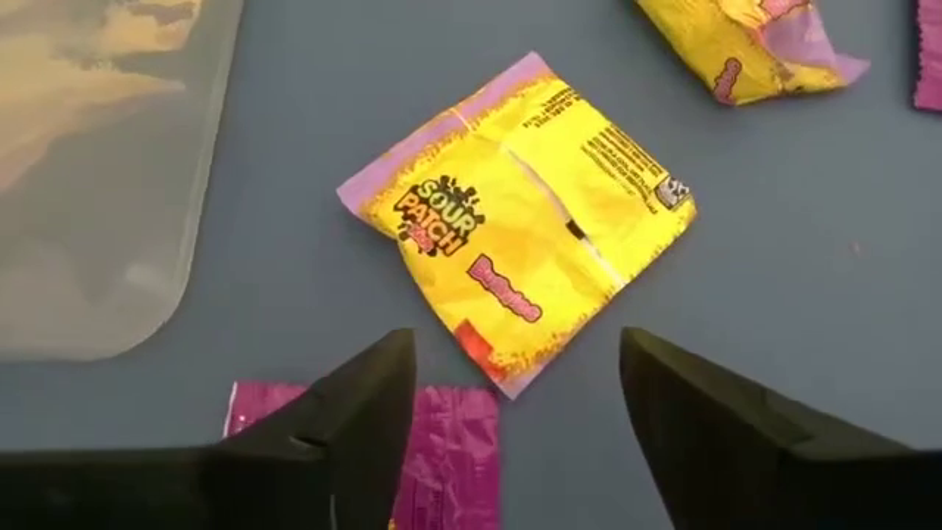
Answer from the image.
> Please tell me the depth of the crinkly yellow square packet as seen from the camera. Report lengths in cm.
13.6 cm
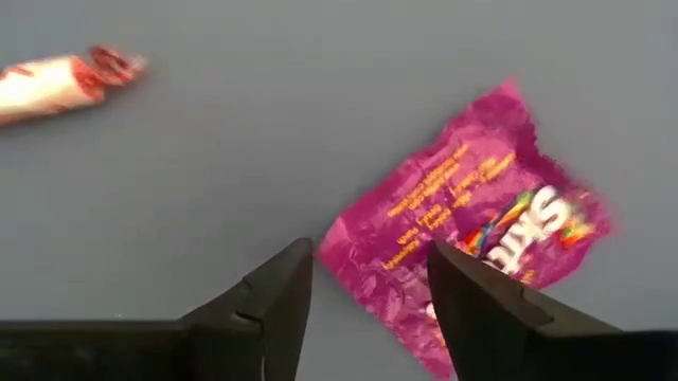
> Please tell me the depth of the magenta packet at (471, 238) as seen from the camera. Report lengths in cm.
11.3 cm
